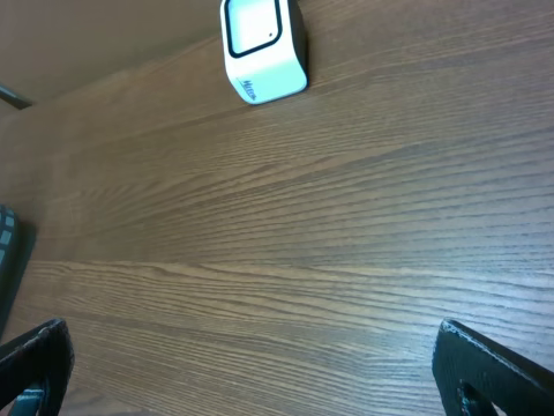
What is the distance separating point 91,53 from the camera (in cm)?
67.9

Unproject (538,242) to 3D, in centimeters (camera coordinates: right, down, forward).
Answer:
(19.4, 2.5, 29.1)

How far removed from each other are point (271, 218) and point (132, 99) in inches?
15.53

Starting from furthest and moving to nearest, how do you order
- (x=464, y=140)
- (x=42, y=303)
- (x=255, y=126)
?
(x=42, y=303), (x=255, y=126), (x=464, y=140)

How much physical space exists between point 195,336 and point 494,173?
326 millimetres

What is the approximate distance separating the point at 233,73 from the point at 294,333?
29.9 cm

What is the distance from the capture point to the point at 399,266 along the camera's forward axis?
1.084 ft

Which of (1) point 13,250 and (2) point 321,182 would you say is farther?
(1) point 13,250

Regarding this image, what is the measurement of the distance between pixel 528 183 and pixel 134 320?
16.94 inches

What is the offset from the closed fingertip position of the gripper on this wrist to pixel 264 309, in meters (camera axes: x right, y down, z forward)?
(-0.006, 0.066, 0.280)

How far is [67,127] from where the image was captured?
724 mm

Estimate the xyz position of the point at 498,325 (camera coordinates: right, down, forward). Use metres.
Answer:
(0.160, 0.085, 0.283)

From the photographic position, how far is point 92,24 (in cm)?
61.2

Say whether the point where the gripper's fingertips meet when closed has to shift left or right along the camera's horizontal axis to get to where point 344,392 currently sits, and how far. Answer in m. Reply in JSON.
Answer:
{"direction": "right", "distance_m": 0.062}

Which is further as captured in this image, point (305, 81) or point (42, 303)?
point (42, 303)

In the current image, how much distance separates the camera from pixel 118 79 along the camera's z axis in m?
0.692

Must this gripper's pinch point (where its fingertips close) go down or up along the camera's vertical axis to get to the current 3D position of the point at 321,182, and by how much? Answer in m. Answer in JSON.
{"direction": "up", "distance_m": 0.062}

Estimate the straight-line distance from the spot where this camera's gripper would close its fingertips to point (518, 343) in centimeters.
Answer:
25.9

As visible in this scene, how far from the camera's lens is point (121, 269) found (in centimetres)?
49.5

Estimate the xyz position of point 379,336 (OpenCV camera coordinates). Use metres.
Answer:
(0.084, 0.107, 0.317)

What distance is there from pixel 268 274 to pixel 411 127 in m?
0.202

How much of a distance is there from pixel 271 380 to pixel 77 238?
398 millimetres

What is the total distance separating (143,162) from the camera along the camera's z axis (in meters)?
0.557

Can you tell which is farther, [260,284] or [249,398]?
[260,284]

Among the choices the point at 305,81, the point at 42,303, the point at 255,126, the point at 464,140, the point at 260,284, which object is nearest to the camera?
the point at 464,140

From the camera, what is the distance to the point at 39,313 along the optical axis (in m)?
0.548

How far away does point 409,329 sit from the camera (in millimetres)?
309
